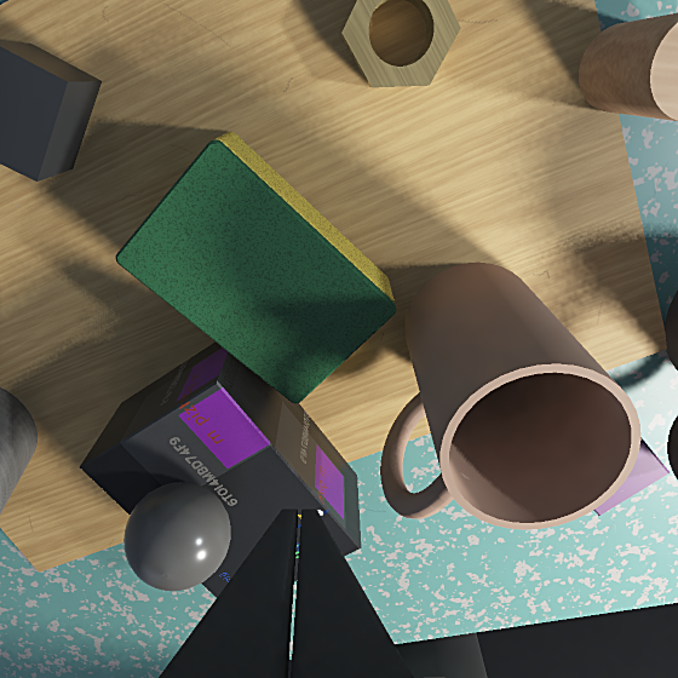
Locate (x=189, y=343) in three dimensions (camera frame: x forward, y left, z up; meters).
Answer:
(0.291, 0.075, -0.002)

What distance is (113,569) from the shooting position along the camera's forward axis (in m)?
0.36

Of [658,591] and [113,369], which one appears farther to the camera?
[658,591]

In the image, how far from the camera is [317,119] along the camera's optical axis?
0.813 ft

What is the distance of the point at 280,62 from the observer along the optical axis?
0.24m

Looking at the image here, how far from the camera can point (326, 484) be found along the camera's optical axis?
27.8 cm

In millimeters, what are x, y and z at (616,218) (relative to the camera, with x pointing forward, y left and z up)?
(266, -128, 55)

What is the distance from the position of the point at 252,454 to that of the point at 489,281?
0.13 metres

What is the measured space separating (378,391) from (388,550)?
0.11m

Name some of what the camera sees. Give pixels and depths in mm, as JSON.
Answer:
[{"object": "sponge", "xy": [259, 269], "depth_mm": 233}, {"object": "box", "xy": [227, 454], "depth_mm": 251}, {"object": "nut", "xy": [421, 68], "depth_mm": 221}, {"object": "cylinder", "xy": [633, 68], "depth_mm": 196}, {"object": "block", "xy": [41, 110], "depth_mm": 214}, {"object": "mug", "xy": [520, 426], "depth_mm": 254}]

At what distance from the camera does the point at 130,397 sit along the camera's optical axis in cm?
30.1

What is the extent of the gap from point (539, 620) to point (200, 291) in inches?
12.16

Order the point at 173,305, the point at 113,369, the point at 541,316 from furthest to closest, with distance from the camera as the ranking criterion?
the point at 113,369 > the point at 173,305 > the point at 541,316

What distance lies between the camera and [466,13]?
23.2 centimetres

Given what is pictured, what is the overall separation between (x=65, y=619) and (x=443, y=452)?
313 mm

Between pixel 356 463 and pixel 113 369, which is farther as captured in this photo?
pixel 356 463

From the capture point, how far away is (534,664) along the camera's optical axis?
1.953 feet

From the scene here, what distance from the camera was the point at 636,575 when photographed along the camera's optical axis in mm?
361
